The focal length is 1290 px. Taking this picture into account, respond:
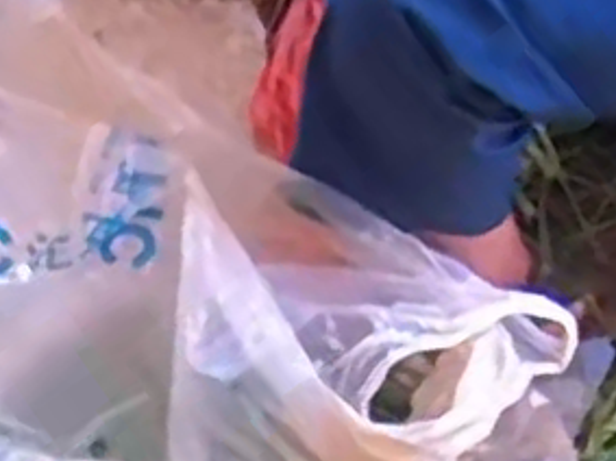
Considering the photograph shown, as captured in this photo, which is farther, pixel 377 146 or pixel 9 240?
pixel 9 240

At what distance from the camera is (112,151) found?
42.11 inches

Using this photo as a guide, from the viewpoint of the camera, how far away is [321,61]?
936mm

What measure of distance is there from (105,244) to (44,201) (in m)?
0.068

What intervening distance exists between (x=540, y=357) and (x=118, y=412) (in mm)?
344

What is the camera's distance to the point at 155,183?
107.1cm

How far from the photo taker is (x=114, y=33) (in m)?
1.178

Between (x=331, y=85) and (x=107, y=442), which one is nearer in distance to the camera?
(x=331, y=85)

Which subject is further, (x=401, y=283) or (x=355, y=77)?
(x=401, y=283)

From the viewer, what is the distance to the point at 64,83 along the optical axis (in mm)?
1103

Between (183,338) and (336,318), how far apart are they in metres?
0.134

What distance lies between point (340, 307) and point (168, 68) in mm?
347

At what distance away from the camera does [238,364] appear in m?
0.954

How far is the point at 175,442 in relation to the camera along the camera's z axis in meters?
1.013

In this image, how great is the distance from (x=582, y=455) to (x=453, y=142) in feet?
1.090

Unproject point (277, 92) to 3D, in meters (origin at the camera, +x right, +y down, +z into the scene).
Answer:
(-0.026, -0.120, 1.119)

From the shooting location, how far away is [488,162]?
960mm

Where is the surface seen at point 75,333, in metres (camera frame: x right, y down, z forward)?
(-0.190, 0.084, 1.046)

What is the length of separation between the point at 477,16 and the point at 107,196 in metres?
0.362

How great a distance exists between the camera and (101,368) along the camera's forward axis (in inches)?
41.19

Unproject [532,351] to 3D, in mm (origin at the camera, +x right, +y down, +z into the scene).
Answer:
(178, 96, 1021)
